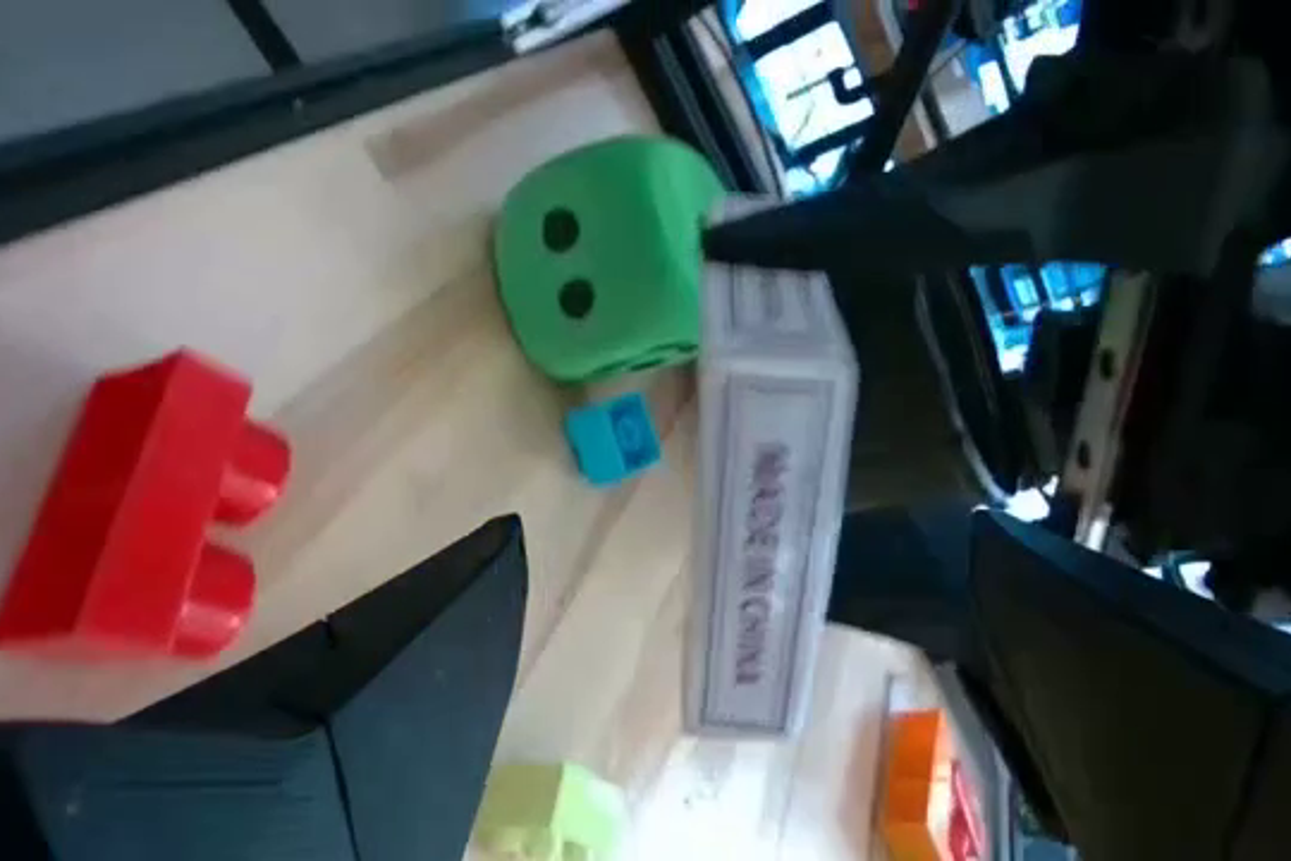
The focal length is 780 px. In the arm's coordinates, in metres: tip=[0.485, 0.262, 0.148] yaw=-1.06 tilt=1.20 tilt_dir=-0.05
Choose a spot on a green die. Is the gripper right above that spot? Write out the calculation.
Green die: pixel (598, 259)
Going straight down, the gripper lands at: (772, 558)
Offset right in the image ~ 0.061 m (measured in the arm's xy plane; from this camera angle, the point appears left of the landing spot)
Offset up in the image ~ 0.162 m
Image right, in the arm's axes = (cos(yaw), sin(yaw)) = (cos(-1.06), sin(-1.06)) = (0.489, -0.872)
Image up, in the arm's axes = (-sin(yaw), cos(yaw)) = (0.872, 0.489)
Move = offset right * image right + offset up * image up = 0.061 * (0.489, -0.872) + 0.162 * (0.872, 0.489) = (0.171, 0.026) m
New position = tip + move = (0.485, 0.262) + (0.171, 0.026) = (0.656, 0.288) m
Length of the move = sqrt(0.171**2 + 0.026**2) = 0.173 m
Lined up (within 0.02 m)? 0.173 >= 0.02, so no
